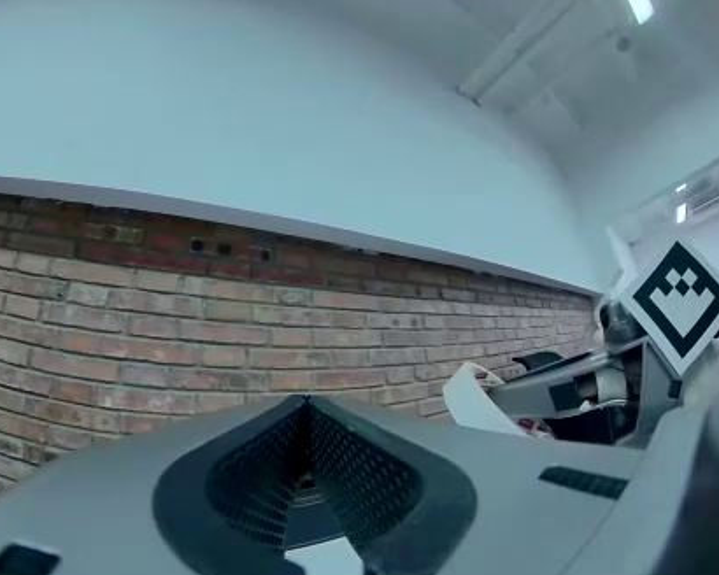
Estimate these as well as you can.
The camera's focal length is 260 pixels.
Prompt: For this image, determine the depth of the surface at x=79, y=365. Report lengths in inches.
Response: 16.6 in.

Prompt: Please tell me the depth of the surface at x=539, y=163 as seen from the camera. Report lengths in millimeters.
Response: 2268 mm.

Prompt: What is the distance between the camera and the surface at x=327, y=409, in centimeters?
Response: 9.9 cm.

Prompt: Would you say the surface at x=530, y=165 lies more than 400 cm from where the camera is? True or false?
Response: False.

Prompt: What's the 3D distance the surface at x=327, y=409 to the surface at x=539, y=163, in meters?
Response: 3.092 m.

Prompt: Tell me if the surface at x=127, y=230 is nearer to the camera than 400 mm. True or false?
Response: False.

